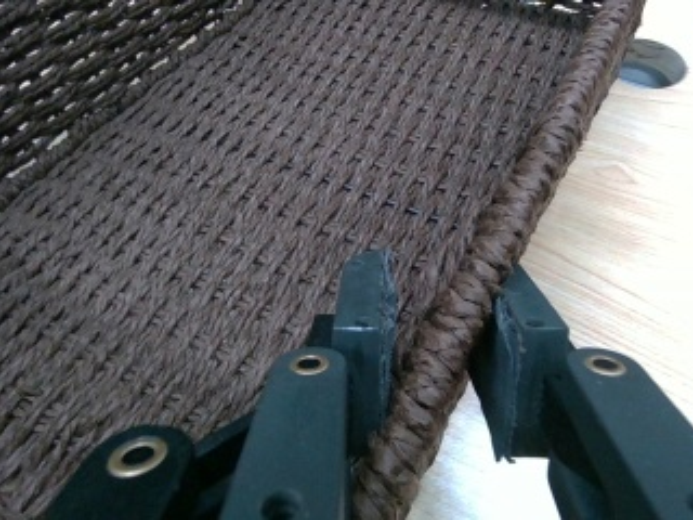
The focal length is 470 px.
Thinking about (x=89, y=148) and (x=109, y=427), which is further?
(x=89, y=148)

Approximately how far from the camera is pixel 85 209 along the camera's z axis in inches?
8.66

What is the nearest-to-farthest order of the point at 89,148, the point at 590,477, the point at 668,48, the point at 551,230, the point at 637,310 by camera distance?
the point at 590,477, the point at 637,310, the point at 551,230, the point at 89,148, the point at 668,48

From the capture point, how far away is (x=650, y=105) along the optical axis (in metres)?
0.253

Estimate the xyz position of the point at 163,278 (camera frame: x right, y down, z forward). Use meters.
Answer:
(-0.072, 0.007, 0.193)

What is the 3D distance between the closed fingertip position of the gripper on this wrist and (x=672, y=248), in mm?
162

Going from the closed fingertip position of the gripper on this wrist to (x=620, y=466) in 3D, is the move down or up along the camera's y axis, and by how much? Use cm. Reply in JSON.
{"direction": "down", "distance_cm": 1.7}

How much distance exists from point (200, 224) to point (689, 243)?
0.726 feet

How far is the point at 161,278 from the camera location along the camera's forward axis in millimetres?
193

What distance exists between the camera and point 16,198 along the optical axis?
228mm

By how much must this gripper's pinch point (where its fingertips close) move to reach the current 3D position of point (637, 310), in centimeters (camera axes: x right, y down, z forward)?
(10.7, 1.6, 8.1)

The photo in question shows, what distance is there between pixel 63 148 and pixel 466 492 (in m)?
0.238

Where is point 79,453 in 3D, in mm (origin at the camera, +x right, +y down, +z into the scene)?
(-81, 59, 151)

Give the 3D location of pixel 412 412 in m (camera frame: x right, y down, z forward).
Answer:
(0.011, 0.025, 0.076)

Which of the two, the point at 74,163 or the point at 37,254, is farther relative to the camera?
the point at 74,163

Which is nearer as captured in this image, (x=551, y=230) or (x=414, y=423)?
(x=414, y=423)

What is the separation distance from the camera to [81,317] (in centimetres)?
18.8

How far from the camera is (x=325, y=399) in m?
0.064

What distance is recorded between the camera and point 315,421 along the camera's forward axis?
2.39 inches

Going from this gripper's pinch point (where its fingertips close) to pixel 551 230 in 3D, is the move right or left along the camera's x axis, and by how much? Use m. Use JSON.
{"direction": "right", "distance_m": 0.080}

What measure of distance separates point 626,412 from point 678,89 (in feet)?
0.919

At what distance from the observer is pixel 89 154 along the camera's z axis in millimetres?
239

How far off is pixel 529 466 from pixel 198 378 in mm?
123

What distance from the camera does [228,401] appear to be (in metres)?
0.162

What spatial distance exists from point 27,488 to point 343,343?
123 mm

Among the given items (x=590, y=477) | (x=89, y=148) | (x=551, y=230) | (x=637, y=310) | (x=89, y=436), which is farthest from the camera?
(x=89, y=148)

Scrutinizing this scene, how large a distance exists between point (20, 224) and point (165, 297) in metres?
0.086
